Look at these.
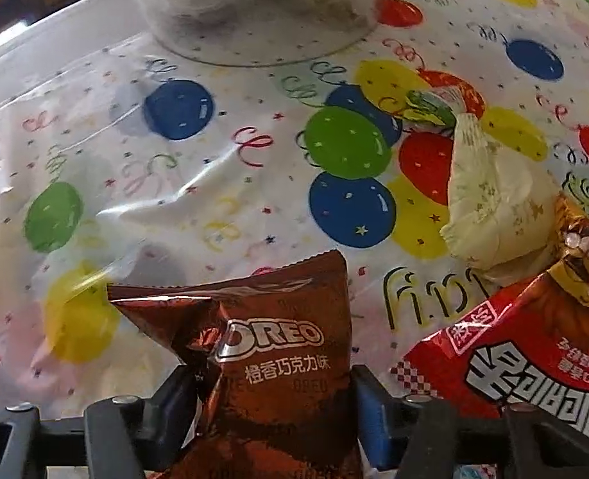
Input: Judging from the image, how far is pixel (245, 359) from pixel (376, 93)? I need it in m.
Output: 0.201
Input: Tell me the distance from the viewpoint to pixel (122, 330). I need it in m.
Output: 0.204
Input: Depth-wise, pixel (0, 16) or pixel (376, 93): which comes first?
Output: pixel (376, 93)
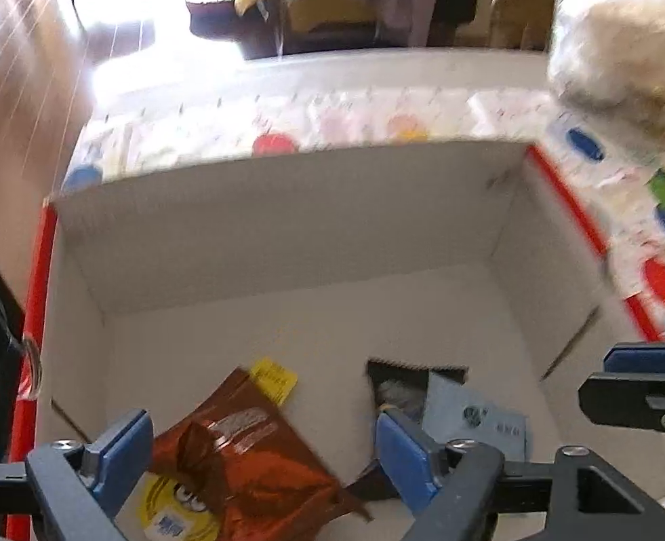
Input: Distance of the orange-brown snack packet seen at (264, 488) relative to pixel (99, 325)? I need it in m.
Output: 0.160
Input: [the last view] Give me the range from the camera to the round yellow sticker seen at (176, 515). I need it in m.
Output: 0.226
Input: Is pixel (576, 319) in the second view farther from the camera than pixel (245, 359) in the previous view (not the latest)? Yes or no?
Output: yes
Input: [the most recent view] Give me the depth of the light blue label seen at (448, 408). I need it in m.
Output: 0.247
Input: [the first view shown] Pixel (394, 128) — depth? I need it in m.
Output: 0.263
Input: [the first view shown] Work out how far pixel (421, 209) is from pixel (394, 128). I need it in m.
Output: 0.056
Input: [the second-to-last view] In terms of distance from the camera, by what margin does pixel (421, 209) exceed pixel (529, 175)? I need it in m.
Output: 0.055
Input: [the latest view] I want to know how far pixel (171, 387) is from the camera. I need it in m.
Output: 0.281
